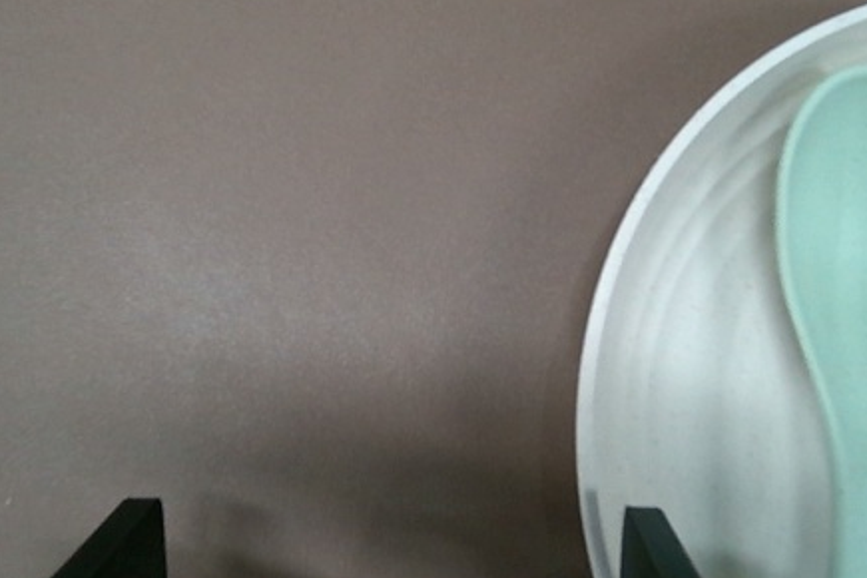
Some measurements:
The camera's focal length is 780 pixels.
Which half of the photo, right or left, would you crop off to keep the part of the plate @ (698, 417)? Answer: left
If you pull the plate @ (698, 417) toward the centre of the photo, on which side of it are you, right or left? Answer: left
From the camera's view, does the spoon @ (862, 164) add to the count of things on the gripper's left side? Answer: no
Would it be wrong to say the gripper is to the right of the spoon @ (862, 164) in the wrist camera image? Answer: yes
